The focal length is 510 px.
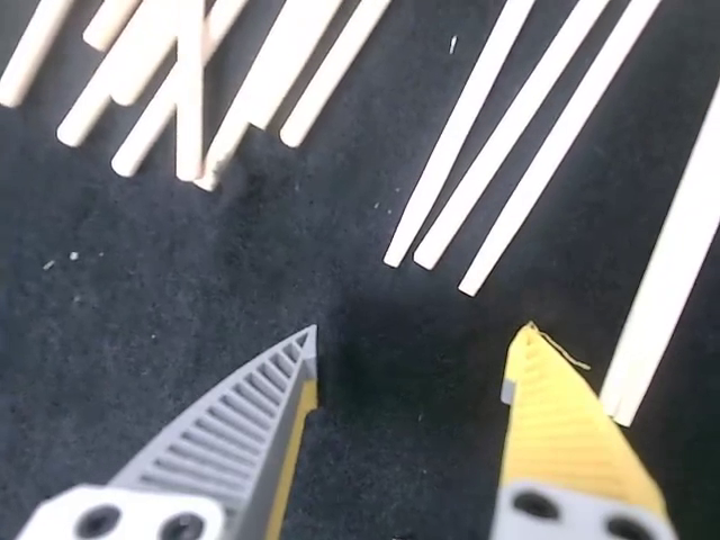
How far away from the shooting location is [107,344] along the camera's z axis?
0.14 metres

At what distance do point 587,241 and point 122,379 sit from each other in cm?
12.8

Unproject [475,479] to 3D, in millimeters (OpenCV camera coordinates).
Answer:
(34, 58, 138)

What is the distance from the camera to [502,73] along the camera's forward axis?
128mm

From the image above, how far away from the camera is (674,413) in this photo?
13.4cm

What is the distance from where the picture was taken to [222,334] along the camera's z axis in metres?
0.14

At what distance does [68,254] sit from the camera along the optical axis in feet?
0.45

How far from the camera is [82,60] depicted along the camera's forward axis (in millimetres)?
132

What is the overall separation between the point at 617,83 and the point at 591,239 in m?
0.04

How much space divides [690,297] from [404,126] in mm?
85

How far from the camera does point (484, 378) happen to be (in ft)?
0.44

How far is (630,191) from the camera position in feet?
0.42

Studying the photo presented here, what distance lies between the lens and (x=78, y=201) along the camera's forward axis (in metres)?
0.14

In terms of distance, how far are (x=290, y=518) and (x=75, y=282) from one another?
0.09 metres

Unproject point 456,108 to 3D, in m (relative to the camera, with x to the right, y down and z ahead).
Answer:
(0.027, -0.039, 0.128)

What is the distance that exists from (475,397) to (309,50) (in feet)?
0.32

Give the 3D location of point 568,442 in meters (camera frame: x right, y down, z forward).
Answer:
(0.039, 0.032, 0.091)
